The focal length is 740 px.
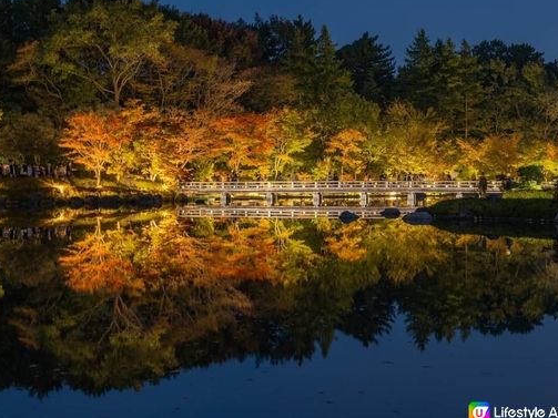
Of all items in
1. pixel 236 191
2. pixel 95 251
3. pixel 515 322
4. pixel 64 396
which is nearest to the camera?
pixel 64 396

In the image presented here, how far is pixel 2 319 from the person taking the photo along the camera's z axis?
49.6 feet

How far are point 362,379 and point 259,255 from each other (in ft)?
46.7

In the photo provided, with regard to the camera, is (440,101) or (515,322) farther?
(440,101)

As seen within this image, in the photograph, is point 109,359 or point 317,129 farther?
point 317,129

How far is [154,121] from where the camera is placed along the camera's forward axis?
58046mm

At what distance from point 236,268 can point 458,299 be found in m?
7.33

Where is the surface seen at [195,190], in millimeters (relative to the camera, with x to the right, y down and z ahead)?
(-6909, -1567, 61596)

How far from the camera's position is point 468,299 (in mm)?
16960

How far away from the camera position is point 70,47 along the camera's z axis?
2351 inches

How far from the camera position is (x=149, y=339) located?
13.5 metres

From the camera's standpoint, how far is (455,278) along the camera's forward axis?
64.4ft

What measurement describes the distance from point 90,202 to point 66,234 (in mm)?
23373

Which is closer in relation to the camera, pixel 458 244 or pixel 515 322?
pixel 515 322

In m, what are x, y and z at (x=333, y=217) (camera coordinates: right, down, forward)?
(3.36, 0.55, 45.70)

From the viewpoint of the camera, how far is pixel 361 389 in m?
10.8

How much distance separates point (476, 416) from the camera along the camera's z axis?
30.9ft

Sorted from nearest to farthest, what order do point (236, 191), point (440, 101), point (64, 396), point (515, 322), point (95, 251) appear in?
point (64, 396)
point (515, 322)
point (95, 251)
point (236, 191)
point (440, 101)

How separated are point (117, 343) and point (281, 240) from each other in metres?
17.7

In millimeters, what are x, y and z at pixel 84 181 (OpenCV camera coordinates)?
(-15197, -2172, 58207)

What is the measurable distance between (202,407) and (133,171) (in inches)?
2144

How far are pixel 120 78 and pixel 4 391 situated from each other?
54.0m

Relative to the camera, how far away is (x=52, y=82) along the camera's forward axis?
201 feet
